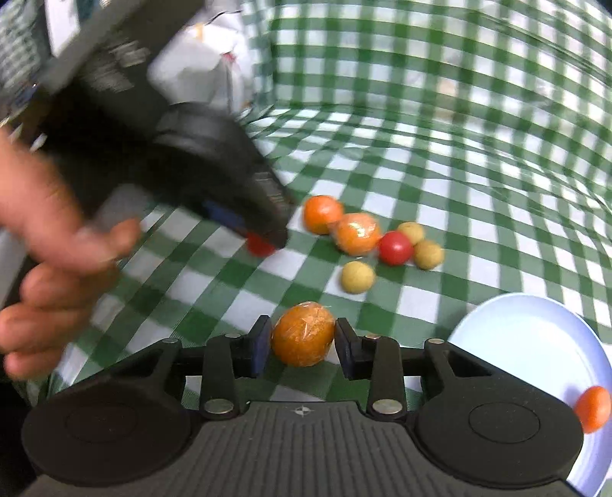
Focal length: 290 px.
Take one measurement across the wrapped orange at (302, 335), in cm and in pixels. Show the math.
True size ~ 3.4 cm
Edge pixels: (299, 367), (306, 301)
Size in pixels = sqrt((306 - 299)**2 + (367 - 301)**2) = 66 px
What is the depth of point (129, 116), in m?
0.073
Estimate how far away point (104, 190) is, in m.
0.089
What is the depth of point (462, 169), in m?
0.353
